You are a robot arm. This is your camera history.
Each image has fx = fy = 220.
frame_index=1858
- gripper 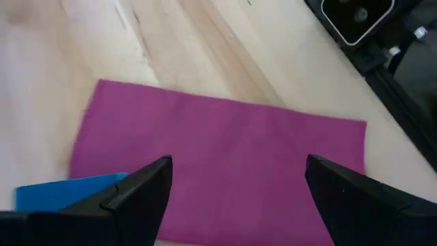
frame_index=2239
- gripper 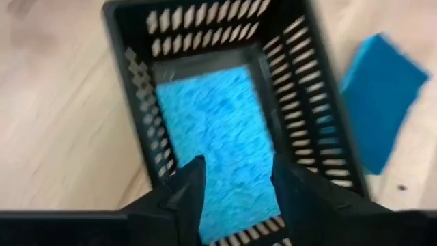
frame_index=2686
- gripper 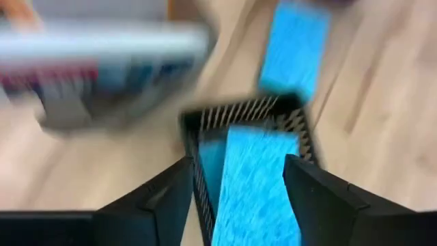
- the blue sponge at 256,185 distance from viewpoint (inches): 7.1
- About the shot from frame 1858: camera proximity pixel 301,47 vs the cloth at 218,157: cloth at 218,157
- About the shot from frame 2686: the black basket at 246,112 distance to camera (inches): 8.7
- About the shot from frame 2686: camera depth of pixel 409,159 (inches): 10.1
